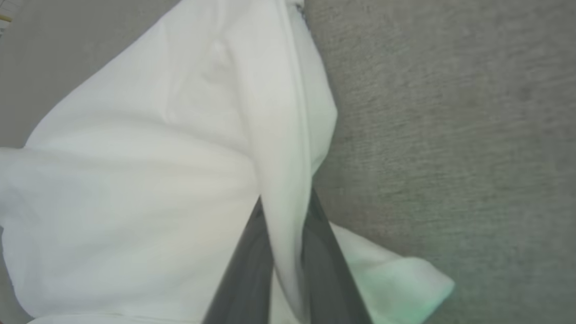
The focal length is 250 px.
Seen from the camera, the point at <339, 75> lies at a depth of 10.5 centimetres.
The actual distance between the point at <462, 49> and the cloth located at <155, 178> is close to 15.1 centimetres.
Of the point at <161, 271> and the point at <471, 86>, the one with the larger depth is the point at <161, 271>.
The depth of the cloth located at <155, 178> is 13.7 centimetres.
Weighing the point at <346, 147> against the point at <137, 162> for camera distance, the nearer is the point at <346, 147>.
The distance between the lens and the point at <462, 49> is 8.8 centimetres.
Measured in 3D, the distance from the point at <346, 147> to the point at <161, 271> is 12.1 centimetres.
